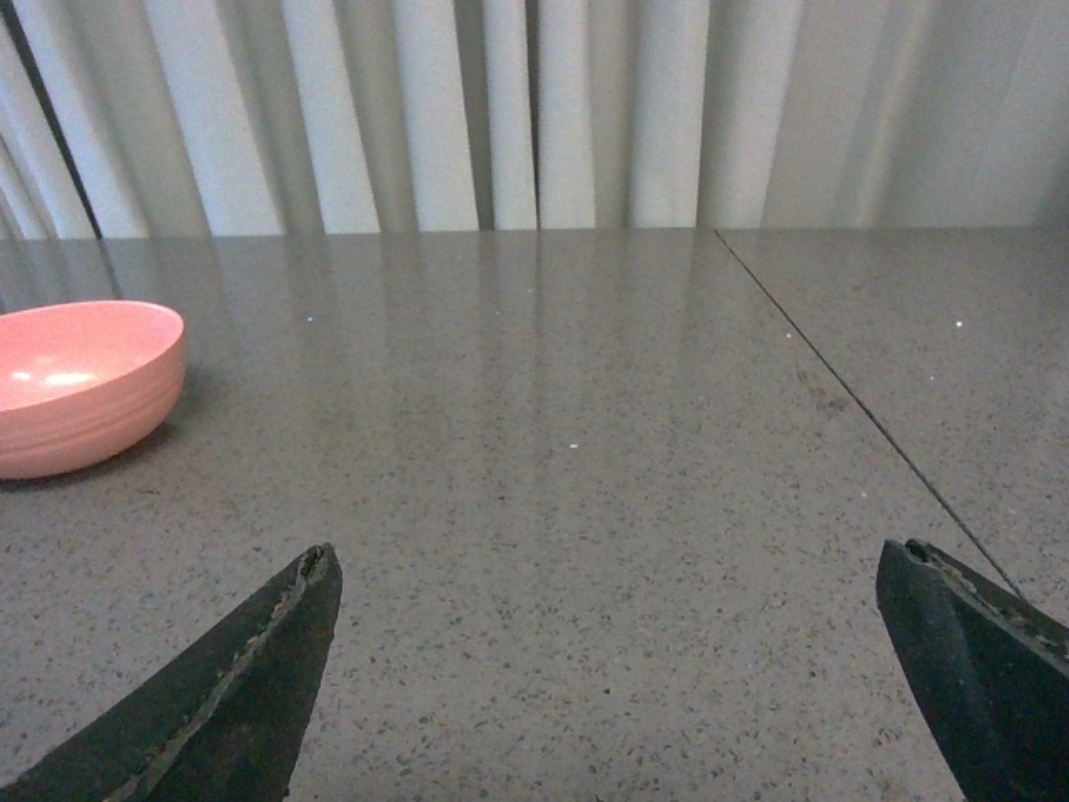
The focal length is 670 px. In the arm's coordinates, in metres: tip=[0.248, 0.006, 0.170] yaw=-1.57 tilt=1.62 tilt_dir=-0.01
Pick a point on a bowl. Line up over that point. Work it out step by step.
Bowl: at (117, 400)
Spot straight below the gripper: below the image
Offset right in the image ≈ -0.200 m
Offset up in the image ≈ 0.189 m
Image right, in the arm's axes = (cos(yaw), sin(yaw)) = (cos(-1.57), sin(-1.57)) = (0.001, -1.000)
Image up, in the arm's axes = (-sin(yaw), cos(yaw)) = (1.000, 0.001)
Move = offset right × image right + offset up × image up = -0.200 × (0.001, -1.000) + 0.189 × (1.000, 0.001) = (0.189, 0.200) m
Goal = tip + move = (0.248, 0.006) + (0.189, 0.200) = (0.437, 0.206) m
Length of the move = √(0.189² + 0.200²) = 0.275 m
Lined up to begin with (within 0.02 m)? 0.275 ≥ 0.02, so no
